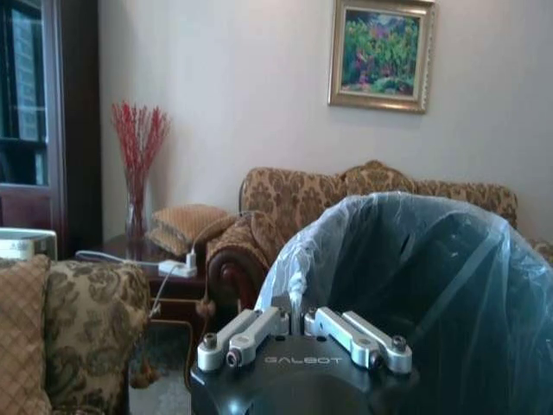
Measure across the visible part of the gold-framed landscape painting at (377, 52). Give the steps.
Real span ≈ 82.2 cm
Edge pixels: (332, 48), (431, 57)
Span in the image = sqrt((431 - 332)^2 + (57 - 48)^2) = 99 px
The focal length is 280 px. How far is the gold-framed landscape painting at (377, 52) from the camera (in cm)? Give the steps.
Depth = focal length * real span / span in the image = 280 * 82.2 / 99 = 232.5 cm
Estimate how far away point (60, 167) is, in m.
1.827
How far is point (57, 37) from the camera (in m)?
1.777
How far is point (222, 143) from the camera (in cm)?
228.8
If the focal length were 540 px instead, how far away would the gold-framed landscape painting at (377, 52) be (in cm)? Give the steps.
Depth = focal length * real span / span in the image = 540 * 82.2 / 99 = 448.4 cm
